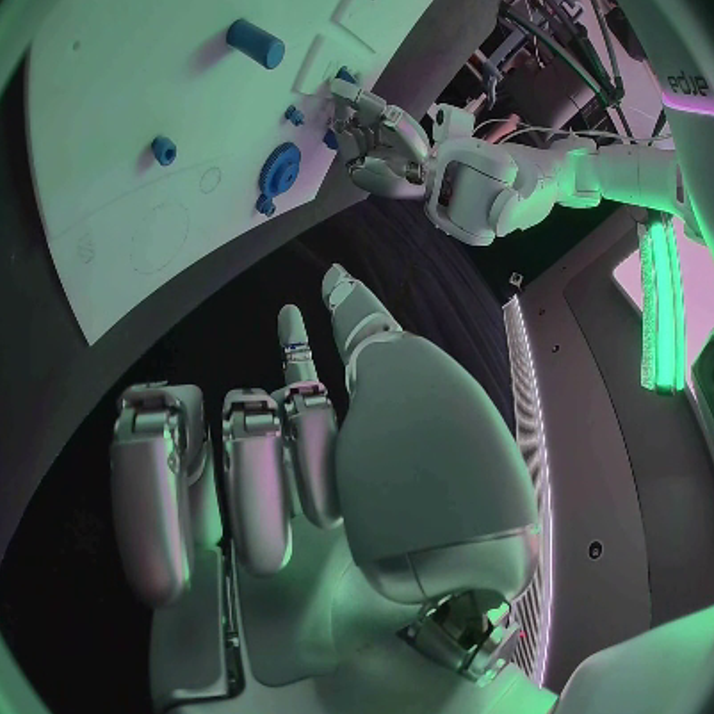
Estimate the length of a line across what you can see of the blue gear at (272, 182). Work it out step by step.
Actual size ≈ 8.0 cm
Endpoints: (256, 207), (297, 146)
Apparent size = √((297 − 256)² + (207 − 146)²) = 73 px
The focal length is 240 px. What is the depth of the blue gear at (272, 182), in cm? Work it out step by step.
Depth = focal length × actual size / apparent size = 240 × 8.0 / 73 = 26.3 cm
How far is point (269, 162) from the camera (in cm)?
22.6
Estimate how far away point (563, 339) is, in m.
1.66
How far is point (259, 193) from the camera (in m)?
0.26
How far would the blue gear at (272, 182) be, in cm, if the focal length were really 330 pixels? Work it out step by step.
Depth = focal length × actual size / apparent size = 330 × 8.0 / 73 = 36.2 cm
